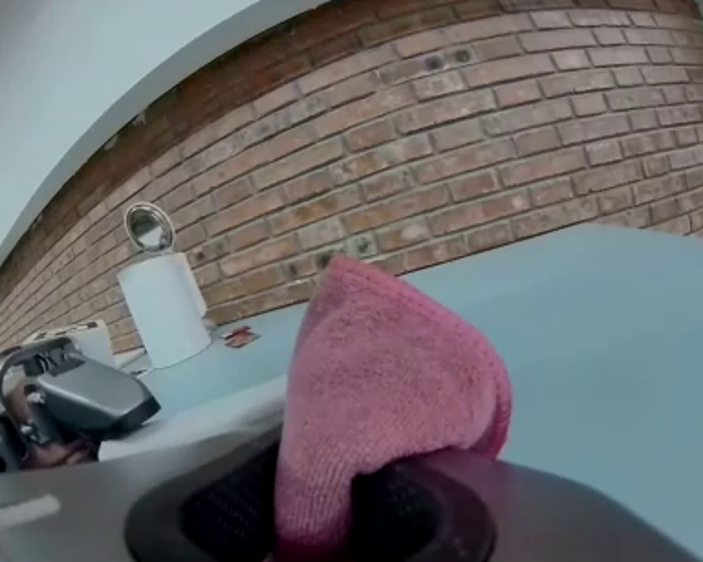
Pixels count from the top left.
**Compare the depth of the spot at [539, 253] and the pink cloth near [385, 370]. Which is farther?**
spot at [539, 253]

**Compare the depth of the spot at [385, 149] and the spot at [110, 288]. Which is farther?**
spot at [110, 288]

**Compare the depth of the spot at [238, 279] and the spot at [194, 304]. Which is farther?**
spot at [238, 279]

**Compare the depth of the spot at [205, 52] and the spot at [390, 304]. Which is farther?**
spot at [205, 52]

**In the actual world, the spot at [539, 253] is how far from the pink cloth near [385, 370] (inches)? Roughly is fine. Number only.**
20

